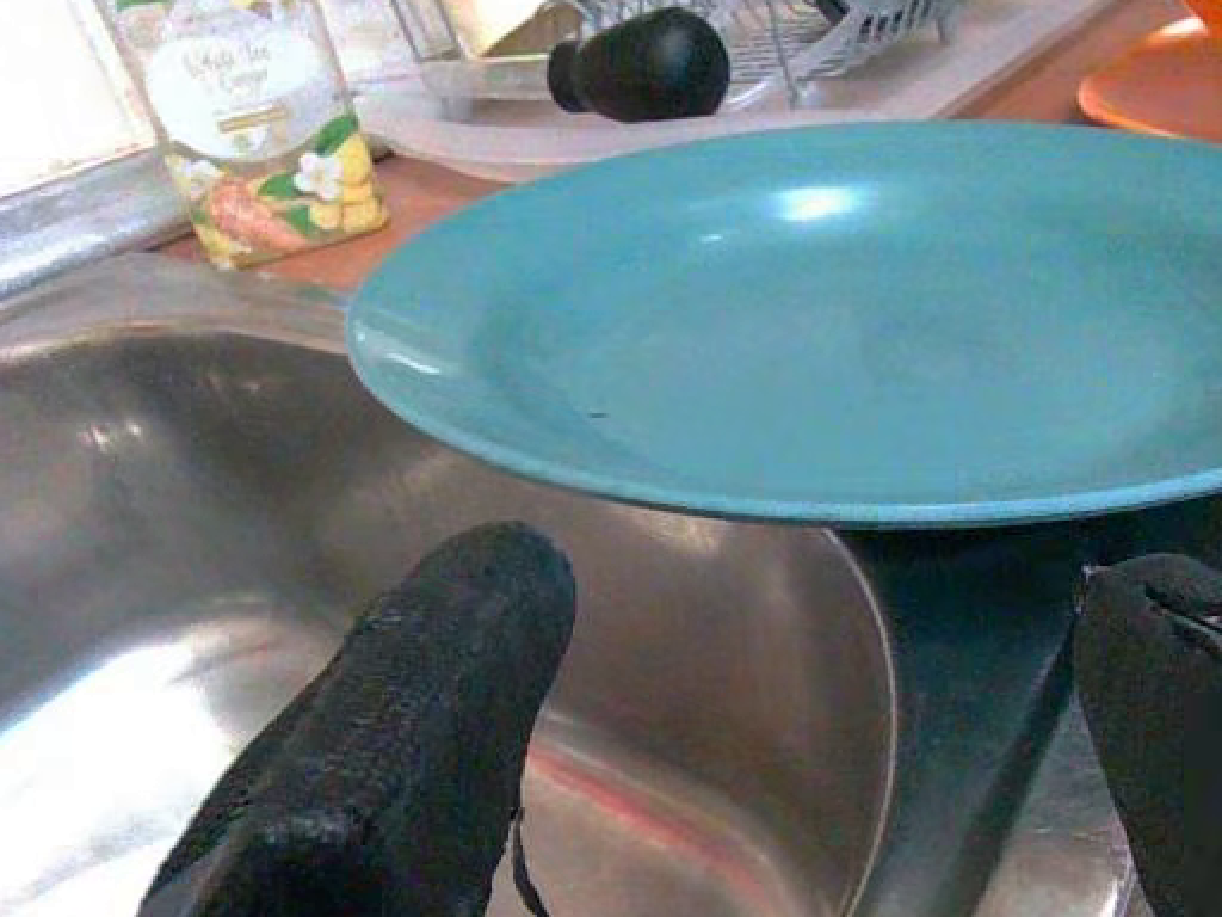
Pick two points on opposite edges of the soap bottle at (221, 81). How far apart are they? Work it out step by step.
Actual size ≈ 6.9 cm
Endpoints: (151, 112), (326, 35)
Size in pixels = √((326 - 151)² + (112 - 35)²) = 191 px
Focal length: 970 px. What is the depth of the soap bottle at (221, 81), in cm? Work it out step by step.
Distance = focal length · actual size / size in pixels = 970 · 6.9 / 191 = 35.0 cm
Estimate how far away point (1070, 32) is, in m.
0.510
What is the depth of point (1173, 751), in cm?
8.1
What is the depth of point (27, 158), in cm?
41.2
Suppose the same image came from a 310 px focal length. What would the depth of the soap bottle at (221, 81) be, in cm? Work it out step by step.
Distance = focal length · actual size / size in pixels = 310 · 6.9 / 191 = 11.2 cm
